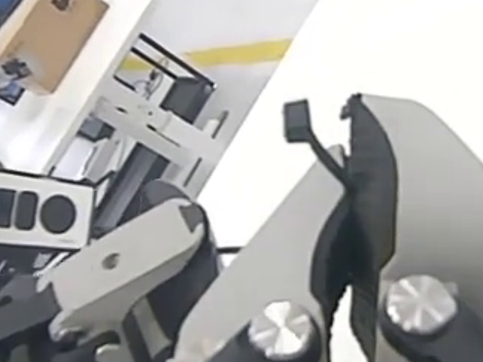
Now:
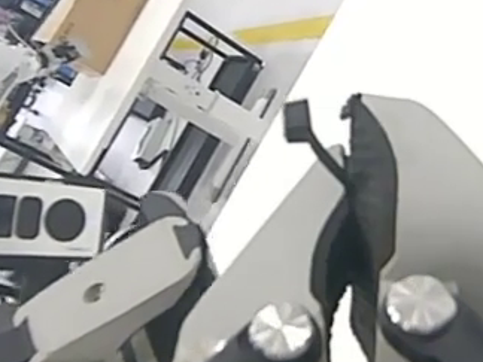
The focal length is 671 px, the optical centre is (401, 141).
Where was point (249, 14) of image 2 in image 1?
[201, 36]
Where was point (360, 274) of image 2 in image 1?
on the gripper
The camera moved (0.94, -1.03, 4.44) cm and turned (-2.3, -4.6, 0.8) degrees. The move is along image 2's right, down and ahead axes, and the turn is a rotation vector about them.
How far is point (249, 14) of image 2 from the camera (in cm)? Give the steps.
Same point in image 1: (201, 36)
Lens distortion: small
With the camera's turn undone = (201, 36) rotated by (2.3, 4.6, -0.8) degrees = (256, 13)
Shift in x = 256 − 249 = 7 px, too small to triangulate
Estimated depth ≈ 332.9 cm
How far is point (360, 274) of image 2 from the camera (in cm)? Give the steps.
Same point in image 1: it moves with the camera, so can't triangulate
Estimated depth ≈ 11.5 cm
